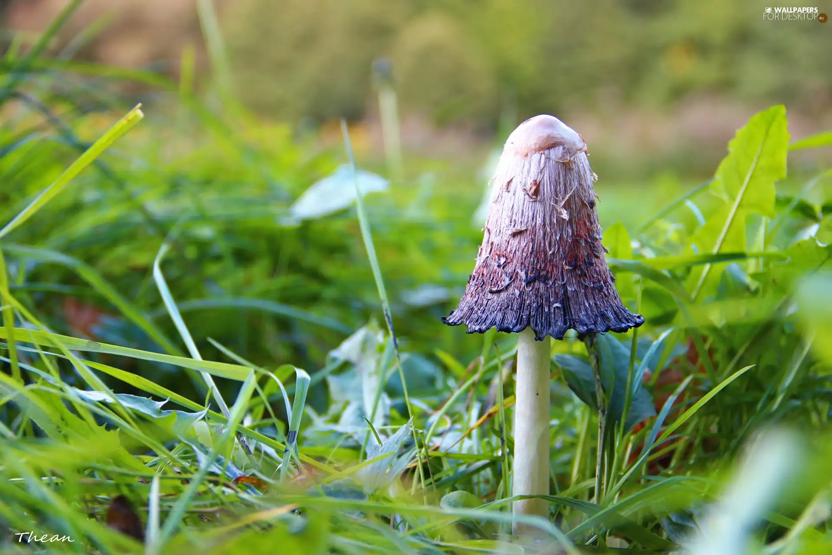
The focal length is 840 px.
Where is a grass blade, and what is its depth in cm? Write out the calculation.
Position in the image: (181, 326)
Opposite edges: (156, 255), (226, 416)
Span in pixels = √((226 − 156)² + (416 − 255)²) = 176 px
Actual span ≈ 5.5 cm
Distance from the camera = focal length × actual span / span in pixels = 840 × 5.5 / 176 = 26.2 cm
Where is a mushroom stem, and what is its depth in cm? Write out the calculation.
Position in the image: (531, 428)
Opposite edges: (530, 328), (530, 533)
Span in pixels = 533 − 328 = 205 px
Actual span ≈ 5.8 cm
Distance from the camera = focal length × actual span / span in pixels = 840 × 5.8 / 205 = 23.8 cm
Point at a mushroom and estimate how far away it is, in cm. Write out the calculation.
Position in the image: (542, 278)
Opposite edges: (526, 531), (546, 115)
Span in pixels = √((546 − 526)² + (531 − 115)²) = 416 px
Actual span ≈ 11.3 cm
Distance from the camera = focal length × actual span / span in pixels = 840 × 11.3 / 416 = 22.8 cm
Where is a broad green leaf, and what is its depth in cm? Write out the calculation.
Position in the image: (755, 163)
Opposite edges: (740, 208), (774, 106)
Span in pixels = √((774 − 740)² + (208 − 106)²) = 108 px
Actual span ≈ 3.5 cm
Distance from the camera = focal length × actual span / span in pixels = 840 × 3.5 / 108 = 27.2 cm
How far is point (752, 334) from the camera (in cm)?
26.7
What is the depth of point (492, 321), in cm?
22.6
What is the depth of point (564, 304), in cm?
22.5
